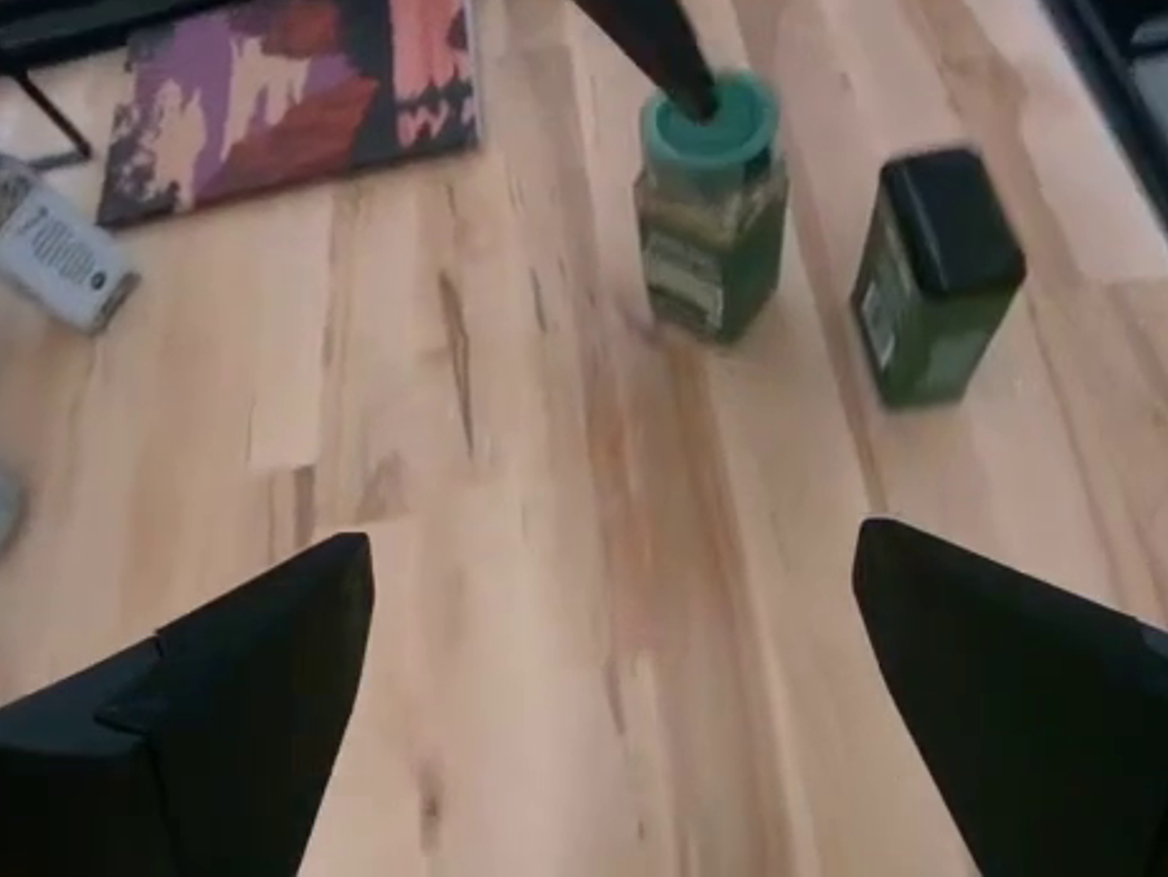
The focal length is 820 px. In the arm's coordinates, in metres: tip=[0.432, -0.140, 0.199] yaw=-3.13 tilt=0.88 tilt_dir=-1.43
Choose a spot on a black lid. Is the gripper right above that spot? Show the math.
Black lid: at (958, 239)
Spot straight below the gripper: (668, 772)
Error right in the picture ≈ 0.105 m
Error up in the picture ≈ 0.139 m
Picture right, in the arm's axes = (cos(yaw), sin(yaw)) = (cos(-3.13), sin(-3.13)) = (-1.000, -0.012)
Picture up, in the arm's axes = (-sin(yaw), cos(yaw)) = (0.012, -1.000)
Move = error right × picture right + error up × picture up = 0.105 × (-1.000, -0.012) + 0.139 × (0.012, -1.000) = (-0.103, -0.140) m
New position = tip + move = (0.432, -0.140) + (-0.103, -0.140) = (0.329, -0.280) m
Length of the move = √((-0.103)² + (-0.140)²) = 0.174 m
Lined up (within 0.02 m)? 0.174 ≥ 0.02, so no
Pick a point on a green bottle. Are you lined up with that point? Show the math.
Green bottle: at (713, 183)
Spot straight below the gripper: (668, 772)
Error right in the picture ≈ 0.031 m
Error up in the picture ≈ 0.159 m
Picture right, in the arm's axes = (cos(yaw), sin(yaw)) = (cos(-3.13), sin(-3.13)) = (-1.000, -0.012)
Picture up, in the arm's axes = (-sin(yaw), cos(yaw)) = (0.012, -1.000)
Move = error right × picture right + error up × picture up = 0.031 × (-1.000, -0.012) + 0.159 × (0.012, -1.000) = (-0.029, -0.159) m
New position = tip + move = (0.432, -0.140) + (-0.029, -0.159) = (0.403, -0.299) m
Length of the move = √((-0.029)² + (-0.159)²) = 0.162 m
Lined up (within 0.02 m)? 0.162 ≥ 0.02, so no
